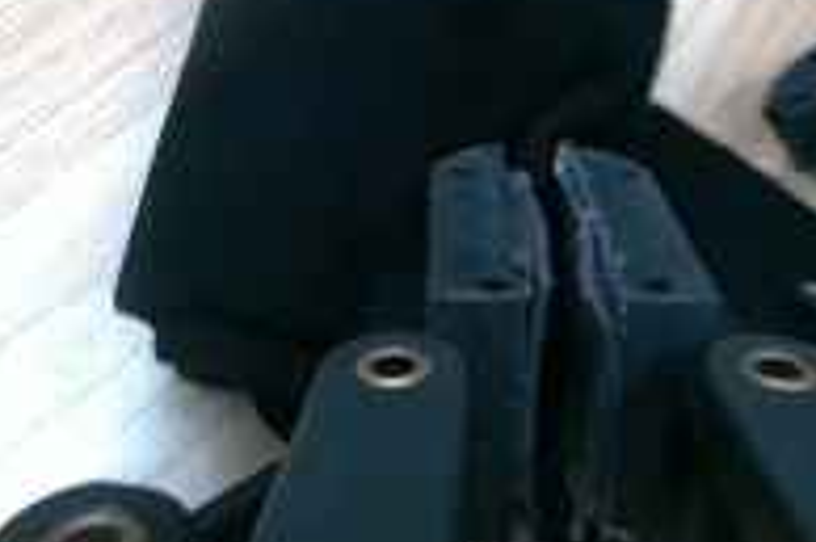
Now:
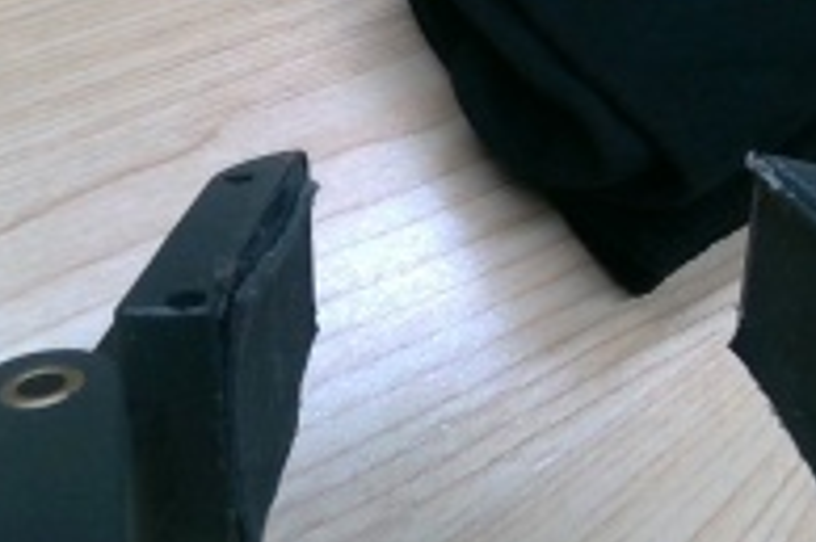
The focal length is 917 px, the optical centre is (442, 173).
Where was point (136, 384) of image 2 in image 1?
on the gripper
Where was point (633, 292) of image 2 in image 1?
hidden
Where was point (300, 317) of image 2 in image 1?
on the gripper
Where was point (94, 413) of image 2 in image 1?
on the gripper
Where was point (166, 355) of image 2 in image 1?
on the gripper
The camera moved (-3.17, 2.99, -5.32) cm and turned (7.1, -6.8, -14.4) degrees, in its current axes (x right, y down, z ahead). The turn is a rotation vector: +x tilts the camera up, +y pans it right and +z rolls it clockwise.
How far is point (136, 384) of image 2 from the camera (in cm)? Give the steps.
In image 1: it moves with the camera, so can't triangulate
Depth by eye ~ 7.2 cm
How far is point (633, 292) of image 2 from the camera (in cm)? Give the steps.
In image 1: hidden, so can't triangulate
Depth by eye ~ 17.4 cm
